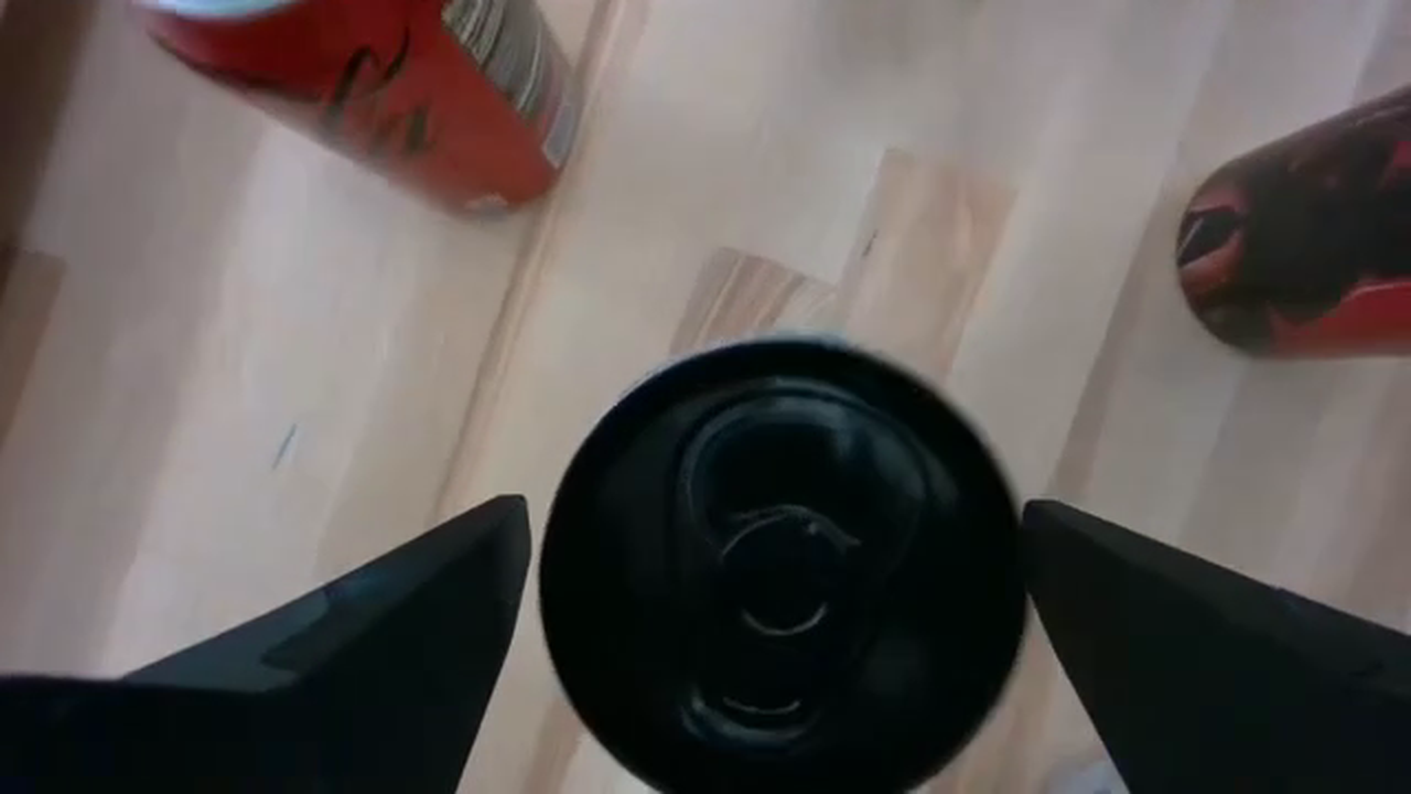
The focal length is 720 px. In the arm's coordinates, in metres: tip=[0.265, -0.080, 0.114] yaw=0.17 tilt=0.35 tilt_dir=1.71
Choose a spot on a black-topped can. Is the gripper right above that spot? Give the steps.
Black-topped can: at (783, 561)
Where the gripper would land: (777, 528)
Gap right in the image ≈ 0.000 m
Gap up in the image ≈ -0.002 m
Image right, in the arm's axes = (cos(yaw), sin(yaw)) = (cos(0.17), sin(0.17)) = (0.986, 0.169)
Image up, in the arm's axes = (-sin(yaw), cos(yaw)) = (-0.169, 0.986)
Move = gap right × image right + gap up × image up = 0.000 × (0.986, 0.169) + (-0.002) × (-0.169, 0.986) = (0.000, -0.002) m
Target = tip + move = (0.265, -0.080) + (0.000, -0.002) = (0.265, -0.082) m
Length of the move = √(0.000² + (-0.002)²) = 0.002 m
Lined up (within 0.02 m)? 0.002 < 0.02, so yes
